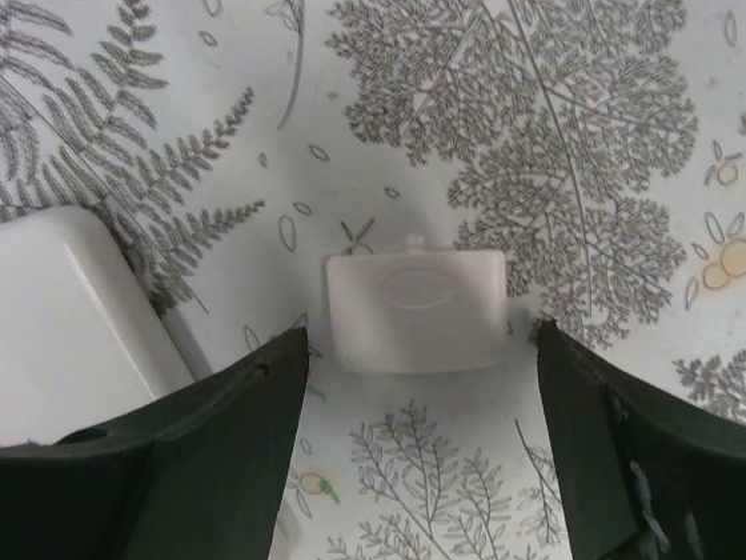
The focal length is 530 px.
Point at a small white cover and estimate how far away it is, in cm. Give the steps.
Pixel: (428, 311)
Edge pixels: (331, 315), (505, 308)
Span in pixels = sqrt((505 - 331)^2 + (315 - 308)^2) = 174 px
Real span: about 5.0 cm
Depth = focal length * real span / span in pixels = 530 * 5.0 / 174 = 15.2 cm
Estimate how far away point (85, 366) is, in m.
0.14
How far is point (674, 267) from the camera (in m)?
0.15
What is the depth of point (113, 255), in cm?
13.6
